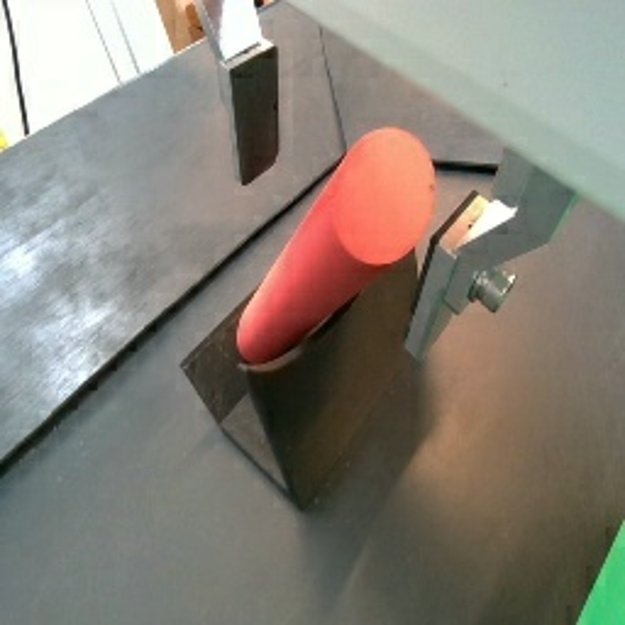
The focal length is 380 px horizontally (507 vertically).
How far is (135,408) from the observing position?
298 millimetres

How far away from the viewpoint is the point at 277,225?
1.405 ft

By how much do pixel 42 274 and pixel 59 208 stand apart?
0.054m

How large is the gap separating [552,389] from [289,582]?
151 mm

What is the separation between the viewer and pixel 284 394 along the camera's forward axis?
0.565 feet

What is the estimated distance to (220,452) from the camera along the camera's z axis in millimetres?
241

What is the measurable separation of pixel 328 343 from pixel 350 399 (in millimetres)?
35

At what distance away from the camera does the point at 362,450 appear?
209mm

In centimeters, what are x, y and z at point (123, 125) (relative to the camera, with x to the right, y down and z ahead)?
(-19.6, -15.4, 40.9)

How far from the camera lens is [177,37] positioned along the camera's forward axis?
8.845 feet

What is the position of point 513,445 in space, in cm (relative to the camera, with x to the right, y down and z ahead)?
(10.1, 4.7, 18.3)

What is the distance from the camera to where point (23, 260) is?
342 mm

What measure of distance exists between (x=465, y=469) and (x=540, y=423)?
0.042 m

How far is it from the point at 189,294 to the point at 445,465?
0.934ft

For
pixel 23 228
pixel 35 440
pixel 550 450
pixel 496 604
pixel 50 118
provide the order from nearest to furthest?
pixel 496 604 < pixel 550 450 < pixel 35 440 < pixel 23 228 < pixel 50 118

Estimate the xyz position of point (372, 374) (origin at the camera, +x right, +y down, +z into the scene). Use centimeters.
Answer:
(3.8, 2.5, 21.8)

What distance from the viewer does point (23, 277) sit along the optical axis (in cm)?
33.8

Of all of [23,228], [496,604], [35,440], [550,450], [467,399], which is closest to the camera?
[496,604]

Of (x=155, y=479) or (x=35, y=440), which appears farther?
(x=35, y=440)

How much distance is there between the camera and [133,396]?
0.310 m

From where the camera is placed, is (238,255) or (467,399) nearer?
(467,399)

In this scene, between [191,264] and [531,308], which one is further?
[191,264]

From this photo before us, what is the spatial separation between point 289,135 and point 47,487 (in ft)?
1.200
